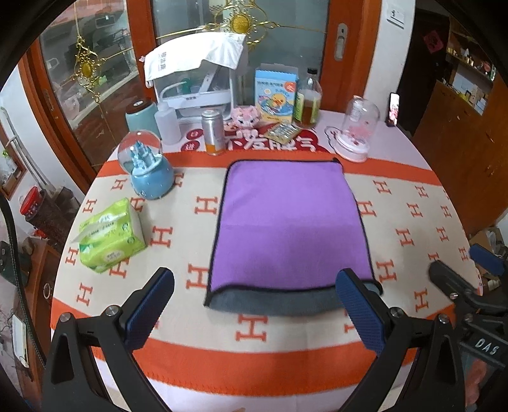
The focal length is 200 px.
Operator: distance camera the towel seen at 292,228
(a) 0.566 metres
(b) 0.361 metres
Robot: (b) 0.361 metres
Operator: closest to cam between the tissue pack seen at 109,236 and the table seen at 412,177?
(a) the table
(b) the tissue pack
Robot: (b) the tissue pack
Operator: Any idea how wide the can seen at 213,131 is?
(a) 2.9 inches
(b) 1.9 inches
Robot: (b) 1.9 inches
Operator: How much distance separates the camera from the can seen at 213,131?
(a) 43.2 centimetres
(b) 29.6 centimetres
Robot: (a) 43.2 centimetres
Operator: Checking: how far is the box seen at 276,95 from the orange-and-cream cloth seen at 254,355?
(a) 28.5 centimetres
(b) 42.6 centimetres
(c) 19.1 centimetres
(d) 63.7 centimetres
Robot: (d) 63.7 centimetres
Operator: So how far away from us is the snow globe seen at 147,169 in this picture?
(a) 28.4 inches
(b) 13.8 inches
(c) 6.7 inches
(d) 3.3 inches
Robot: (b) 13.8 inches
